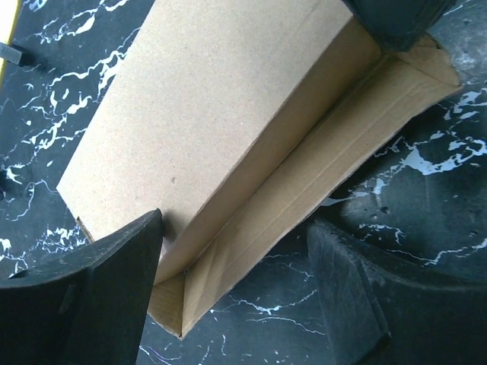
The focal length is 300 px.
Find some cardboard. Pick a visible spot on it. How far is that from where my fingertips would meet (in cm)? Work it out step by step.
Where the fingertips would meet: at (234, 222), depth ≈ 14.9 cm
Cardboard: at (203, 133), depth ≈ 13.7 cm
Ahead = object depth − fingertip depth = 13.7 − 14.9 = -1.2 cm
Right of the fingertips ≈ -1.4 cm
Down from the fingertips ≈ -4.2 cm
Total distance = √(ahead² + right² + down²) = √((-1.2)² + (-1.4)² + (-4.2)²) = 4.6 cm
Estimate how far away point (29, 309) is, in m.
0.06
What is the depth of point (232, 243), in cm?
17.2
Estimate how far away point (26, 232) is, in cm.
30.9
